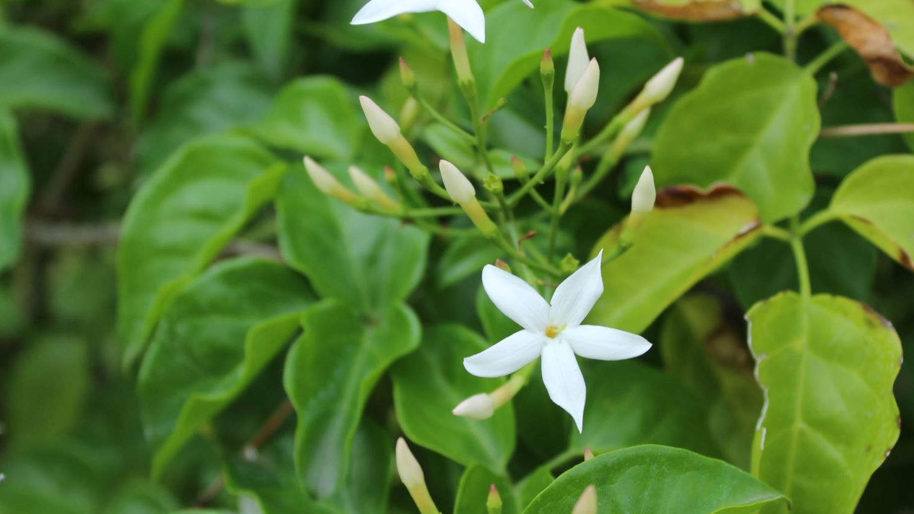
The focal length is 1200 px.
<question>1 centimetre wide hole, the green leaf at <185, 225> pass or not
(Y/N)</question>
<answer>N</answer>
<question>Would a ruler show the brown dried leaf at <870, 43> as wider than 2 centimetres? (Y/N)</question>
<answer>N</answer>
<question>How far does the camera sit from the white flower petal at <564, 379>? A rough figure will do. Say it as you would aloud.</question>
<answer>twenty-one centimetres</answer>
